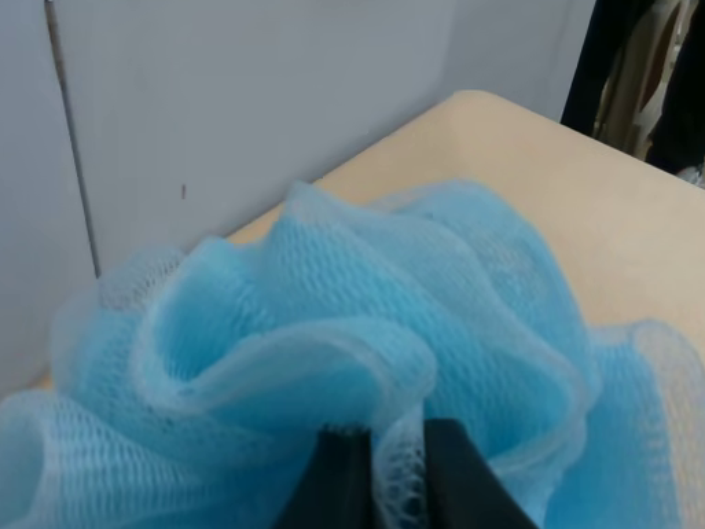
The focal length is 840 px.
Depth estimate for the point at <437, 65>, please. Give it in cm. Digits only.
75.5

Which of the point at <36, 349> and the point at <10, 161> is at the greater distance from the camera?
point at <36, 349>

distance from the point at <696, 171> to the point at <36, 349>? Give it in cm. Digits only.
167.2

What is the depth value of the point at <168, 133>? Give it in cm. Digits only.
51.1

